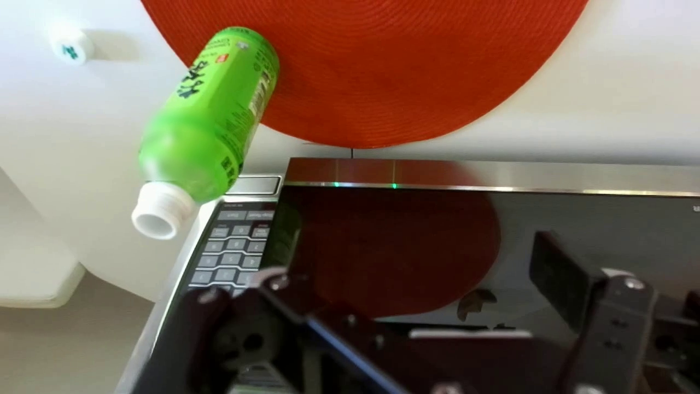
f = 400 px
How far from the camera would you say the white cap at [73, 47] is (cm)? 38.3 cm
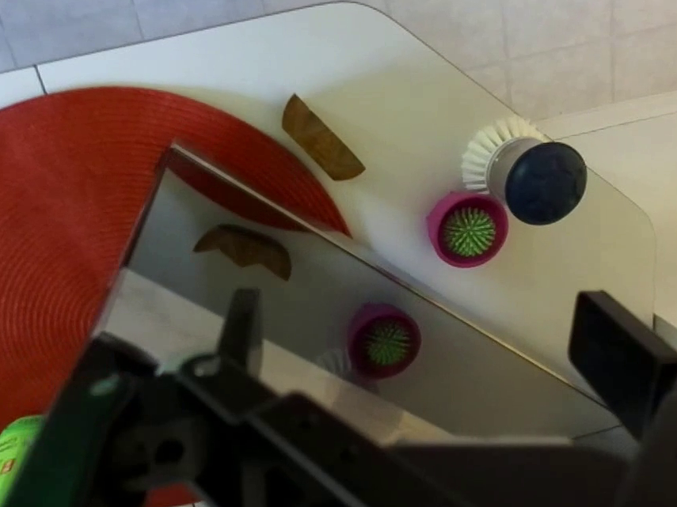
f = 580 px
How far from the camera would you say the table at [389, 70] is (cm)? 42.8 cm
